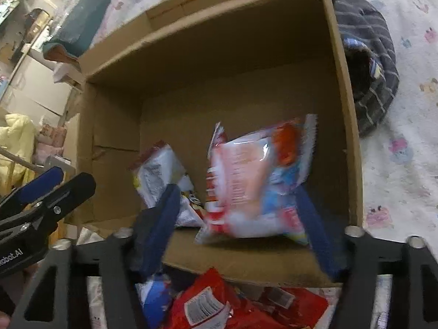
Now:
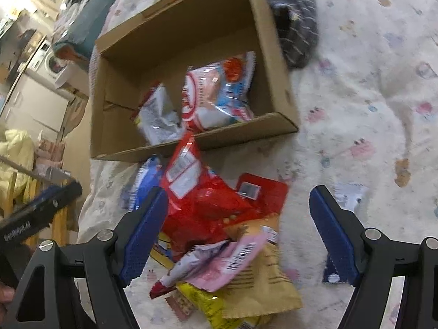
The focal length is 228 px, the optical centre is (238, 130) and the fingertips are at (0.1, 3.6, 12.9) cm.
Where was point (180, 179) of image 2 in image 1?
[204, 325]
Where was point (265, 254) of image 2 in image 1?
out of view
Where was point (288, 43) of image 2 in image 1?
[361, 110]
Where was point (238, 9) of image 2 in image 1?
[297, 39]
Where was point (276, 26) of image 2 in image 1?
[350, 82]
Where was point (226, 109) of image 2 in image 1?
[273, 217]
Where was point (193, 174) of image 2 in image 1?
[220, 320]
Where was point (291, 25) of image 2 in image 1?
[372, 85]
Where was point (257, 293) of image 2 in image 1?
out of view
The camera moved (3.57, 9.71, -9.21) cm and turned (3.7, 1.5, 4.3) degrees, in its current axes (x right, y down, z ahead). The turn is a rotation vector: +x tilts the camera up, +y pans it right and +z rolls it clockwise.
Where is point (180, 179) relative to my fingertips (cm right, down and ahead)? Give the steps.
Match in image 1: (204, 325)
Lens distortion: too large to triangulate
Estimated depth ~ 19.5 cm
Right of the camera ~ -5.1 cm
Down from the camera ~ 4.4 cm
Offset = (right, down, depth) - fingertips = (-5.1, 4.4, 19.5) - (0.1, 3.6, 12.9) = (-5.2, 0.8, 6.6) cm
Between the fingers? no
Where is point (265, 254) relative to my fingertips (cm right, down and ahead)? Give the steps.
Match in image 1: out of view, so can't triangulate
Estimated depth ~ 16.3 cm
Right of the camera ~ 2.2 cm
Down from the camera ~ 10.0 cm
Offset = (right, down, depth) - fingertips = (2.2, 10.0, 16.3) - (0.1, 3.6, 12.9) = (2.1, 6.4, 3.4) cm
Between the fingers? no
